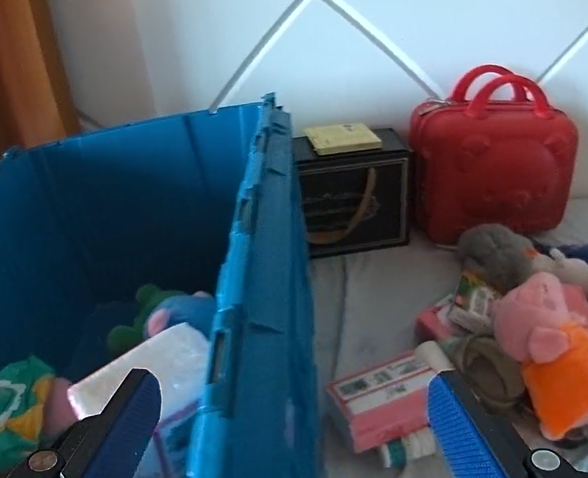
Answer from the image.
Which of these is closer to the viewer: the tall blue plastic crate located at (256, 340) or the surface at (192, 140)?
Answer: The tall blue plastic crate located at (256, 340) is closer to the camera.
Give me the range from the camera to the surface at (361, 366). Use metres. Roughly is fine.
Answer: Looks like 0.50 m.
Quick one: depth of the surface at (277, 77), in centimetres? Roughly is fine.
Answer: Close to 66 cm.
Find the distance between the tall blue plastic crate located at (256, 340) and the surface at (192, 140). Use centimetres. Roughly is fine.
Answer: It comes to 38 cm.
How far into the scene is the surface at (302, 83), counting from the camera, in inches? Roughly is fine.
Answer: Close to 26 in.
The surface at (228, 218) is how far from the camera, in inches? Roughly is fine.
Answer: The depth is 22 in.
